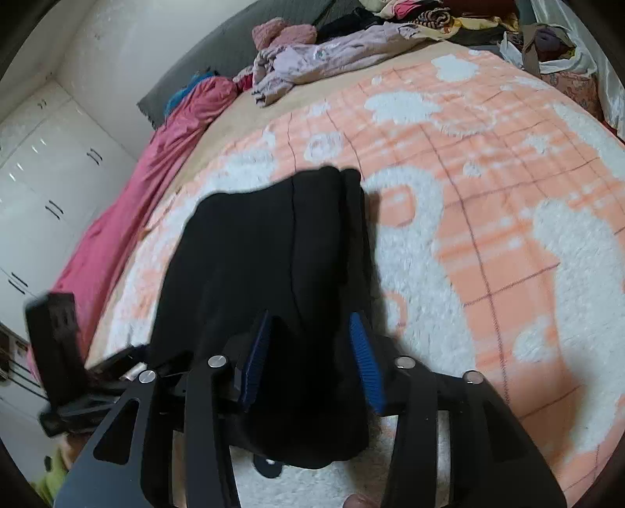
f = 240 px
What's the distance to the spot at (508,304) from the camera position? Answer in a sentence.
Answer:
The spot at (508,304) appears at a camera distance of 101 mm.
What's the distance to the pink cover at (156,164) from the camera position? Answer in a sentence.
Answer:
The pink cover at (156,164) appears at a camera distance of 779 mm.
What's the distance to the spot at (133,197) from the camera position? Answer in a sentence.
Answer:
The spot at (133,197) appears at a camera distance of 691 mm.
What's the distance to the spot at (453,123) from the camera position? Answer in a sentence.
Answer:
The spot at (453,123) appears at a camera distance of 199 mm.
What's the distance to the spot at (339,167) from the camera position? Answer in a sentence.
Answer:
The spot at (339,167) appears at a camera distance of 255 mm.
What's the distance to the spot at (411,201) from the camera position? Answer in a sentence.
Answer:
The spot at (411,201) appears at a camera distance of 180 mm.
